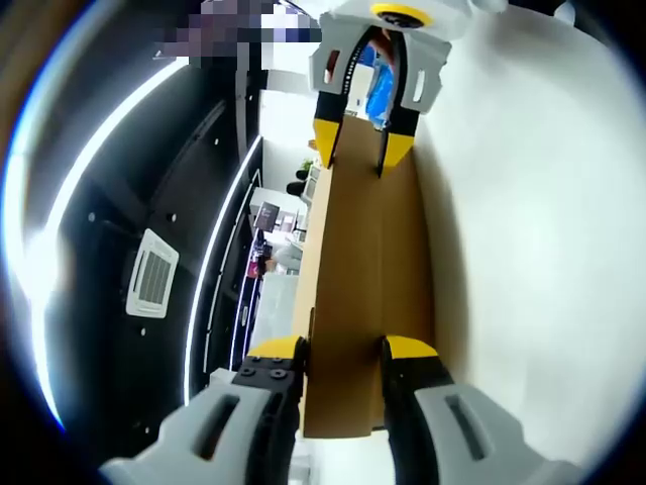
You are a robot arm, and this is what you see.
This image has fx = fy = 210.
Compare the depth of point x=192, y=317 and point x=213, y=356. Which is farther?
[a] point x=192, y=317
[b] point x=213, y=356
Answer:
b
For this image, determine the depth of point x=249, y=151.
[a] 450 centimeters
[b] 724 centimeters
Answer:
a
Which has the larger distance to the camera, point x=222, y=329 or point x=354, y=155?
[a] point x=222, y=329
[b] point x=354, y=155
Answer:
a
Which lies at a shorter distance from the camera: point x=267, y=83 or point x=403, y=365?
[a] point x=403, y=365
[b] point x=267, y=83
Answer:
a
